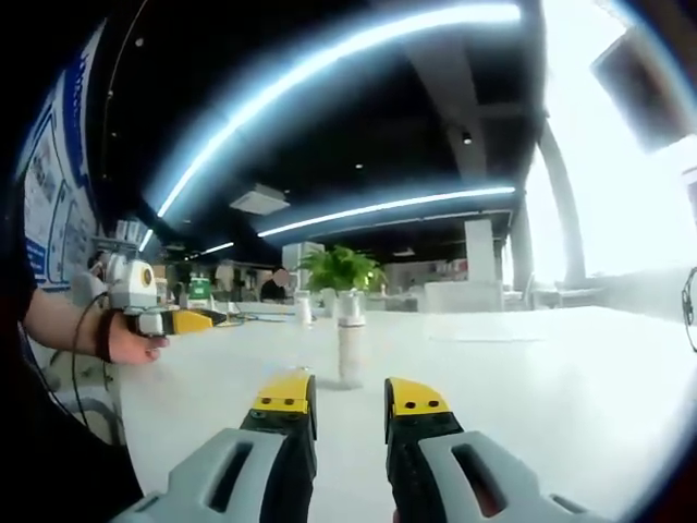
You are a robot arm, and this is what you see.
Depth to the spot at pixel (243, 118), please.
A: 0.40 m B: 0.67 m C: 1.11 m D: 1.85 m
D
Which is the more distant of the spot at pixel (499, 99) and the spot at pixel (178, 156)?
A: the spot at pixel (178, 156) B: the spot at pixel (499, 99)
A
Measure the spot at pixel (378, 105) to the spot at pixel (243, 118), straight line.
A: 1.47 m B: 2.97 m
A
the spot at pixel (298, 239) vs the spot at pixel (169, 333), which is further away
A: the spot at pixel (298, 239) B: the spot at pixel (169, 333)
A
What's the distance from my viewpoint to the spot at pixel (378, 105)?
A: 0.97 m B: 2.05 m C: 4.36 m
B
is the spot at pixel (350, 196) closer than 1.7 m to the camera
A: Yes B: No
B
